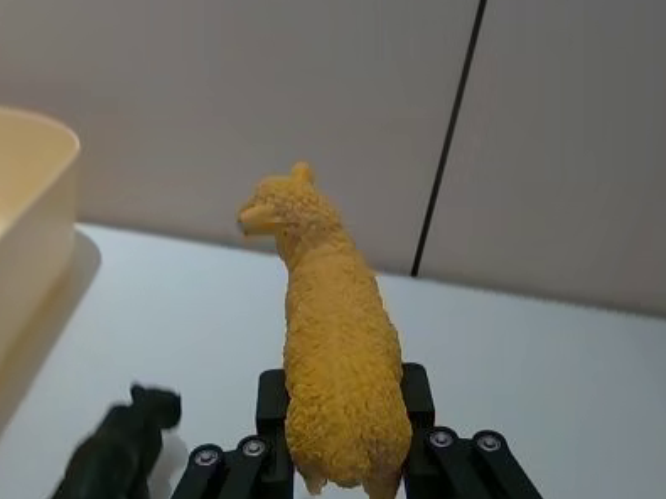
[request] From this vantage point, how far off is the yellow alpaca toy @ (x=333, y=327)? Roughly is fine.
[reply] 6 inches
[request] How far do you reckon the spot at pixel (x=154, y=435) is from the yellow alpaca toy @ (x=333, y=327)? Roughly is fine.
[reply] 4 inches
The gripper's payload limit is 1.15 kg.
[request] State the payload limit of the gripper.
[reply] The gripper's payload limit is 1.15 kg.
[request] Between the spot at pixel (x=582, y=381) and the spot at pixel (x=32, y=491), which is further from where the shot was taken?
[reply] the spot at pixel (x=582, y=381)
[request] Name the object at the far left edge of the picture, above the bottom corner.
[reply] A cream-colored container
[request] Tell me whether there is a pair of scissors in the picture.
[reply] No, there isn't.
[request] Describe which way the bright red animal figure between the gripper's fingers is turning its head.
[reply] The animal figure between the fingers is yellow, not red, and its head is turned to the left.
[request] What's the z-distance of the spot at pixel (x=338, y=206) from the camera? Roughly is fine.
[reply] 17 inches
